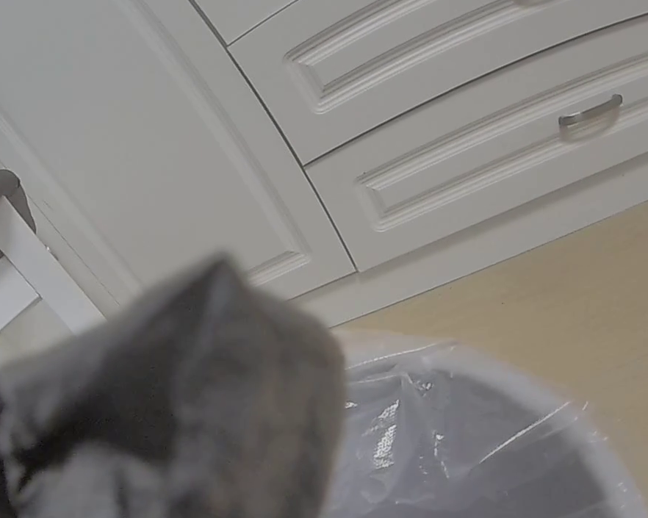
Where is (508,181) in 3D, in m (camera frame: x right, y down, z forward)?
(0.262, -0.113, 0.551)

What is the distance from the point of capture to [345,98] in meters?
0.498

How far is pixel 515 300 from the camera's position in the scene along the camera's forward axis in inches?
20.83

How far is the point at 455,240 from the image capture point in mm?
597

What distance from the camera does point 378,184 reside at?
0.552 m

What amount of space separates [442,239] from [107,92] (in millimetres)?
524

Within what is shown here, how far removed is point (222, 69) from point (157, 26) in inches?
4.06

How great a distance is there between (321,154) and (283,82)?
10.5 centimetres

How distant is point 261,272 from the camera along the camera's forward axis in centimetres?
60.9

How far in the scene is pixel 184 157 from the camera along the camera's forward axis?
52.0cm

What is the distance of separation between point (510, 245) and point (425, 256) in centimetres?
13.6

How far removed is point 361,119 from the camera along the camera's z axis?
1.674 feet

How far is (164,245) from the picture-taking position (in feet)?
1.903

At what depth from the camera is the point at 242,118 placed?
50.3cm

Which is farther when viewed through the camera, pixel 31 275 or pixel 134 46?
pixel 134 46

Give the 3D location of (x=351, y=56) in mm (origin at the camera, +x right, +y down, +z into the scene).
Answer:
(45, -249, 476)

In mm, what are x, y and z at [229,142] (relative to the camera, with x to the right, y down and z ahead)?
(-121, -162, 517)

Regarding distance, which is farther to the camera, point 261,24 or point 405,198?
point 405,198

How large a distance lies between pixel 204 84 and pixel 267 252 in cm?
25.8

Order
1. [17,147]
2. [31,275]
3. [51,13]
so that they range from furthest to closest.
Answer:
1. [17,147]
2. [51,13]
3. [31,275]

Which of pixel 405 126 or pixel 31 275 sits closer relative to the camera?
pixel 31 275

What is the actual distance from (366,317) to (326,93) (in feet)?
1.144

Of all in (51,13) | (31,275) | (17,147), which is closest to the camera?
(31,275)
